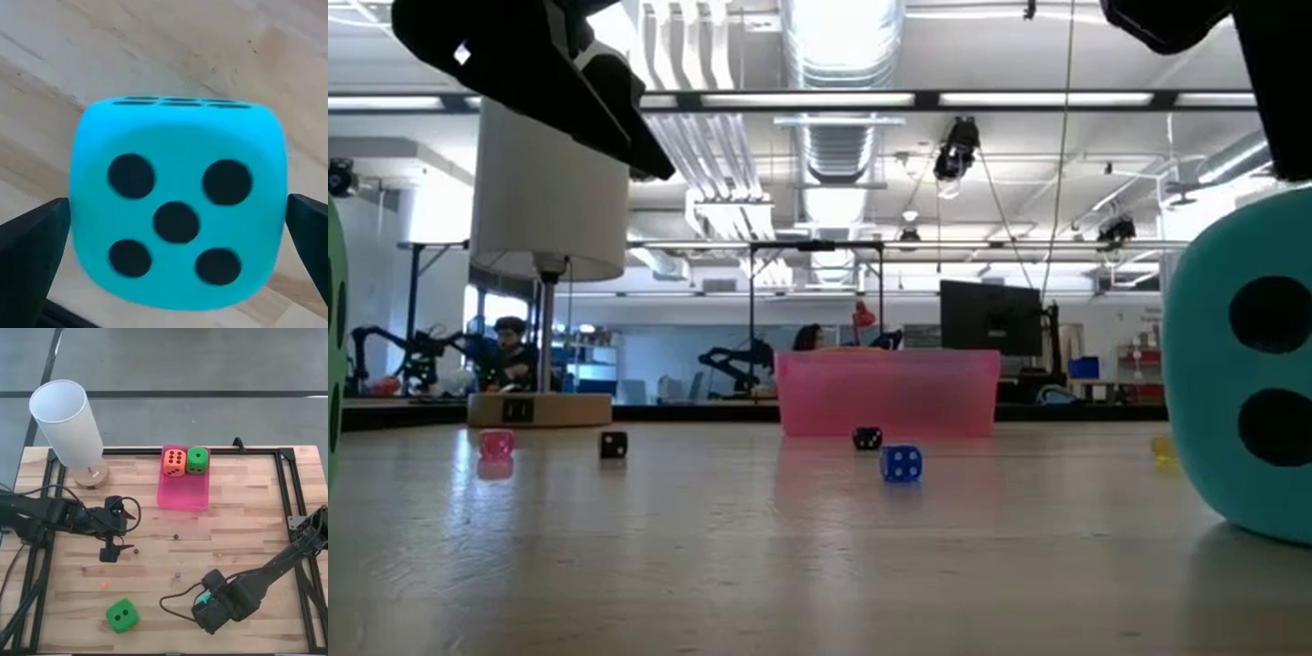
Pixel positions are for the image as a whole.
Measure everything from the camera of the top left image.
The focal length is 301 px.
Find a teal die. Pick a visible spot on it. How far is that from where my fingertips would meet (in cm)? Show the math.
Where the fingertips would meet: at (186, 213), depth ~ 10.9 cm
Teal die: at (177, 214), depth ~ 10.8 cm
Forward = object depth - fingertip depth = 10.8 - 10.9 = -0.1 cm
Right of the fingertips ~ -0.3 cm
Down from the fingertips ~ 0.0 cm
Total distance = sqrt(forward**2 + right**2 + down**2) = sqrt((-0.1)**2 + (-0.3)**2 + 0.0**2) = 0.3 cm
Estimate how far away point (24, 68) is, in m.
0.178
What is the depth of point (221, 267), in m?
0.112
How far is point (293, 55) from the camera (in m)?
0.161
